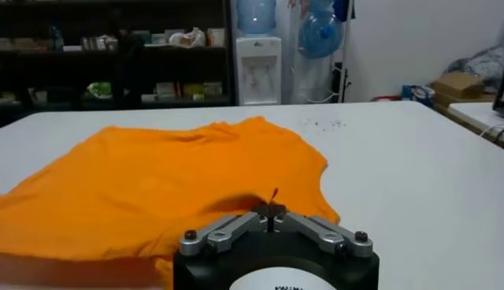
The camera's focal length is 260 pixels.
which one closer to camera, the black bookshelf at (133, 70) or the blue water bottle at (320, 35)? The black bookshelf.
